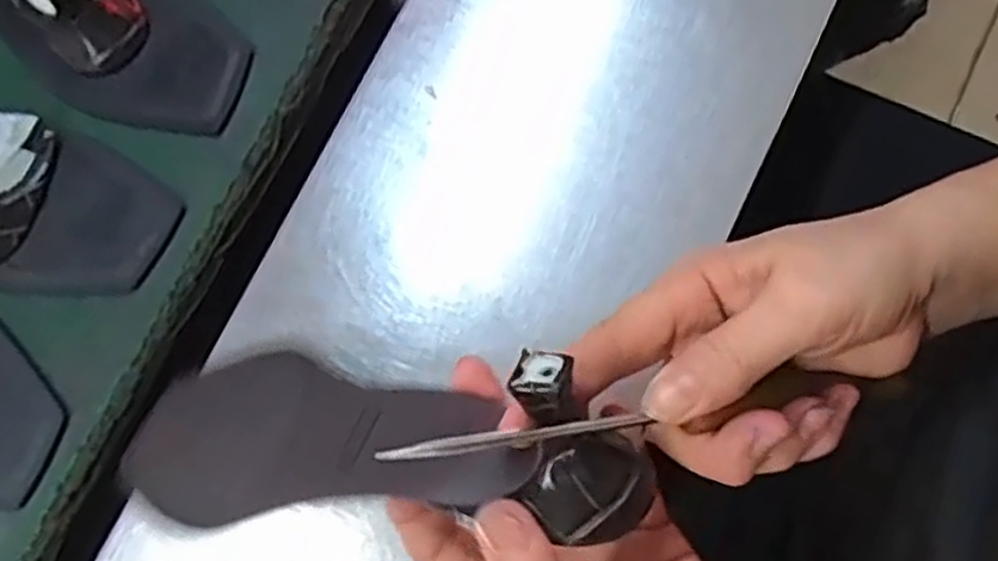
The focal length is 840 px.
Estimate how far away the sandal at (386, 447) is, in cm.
29.9
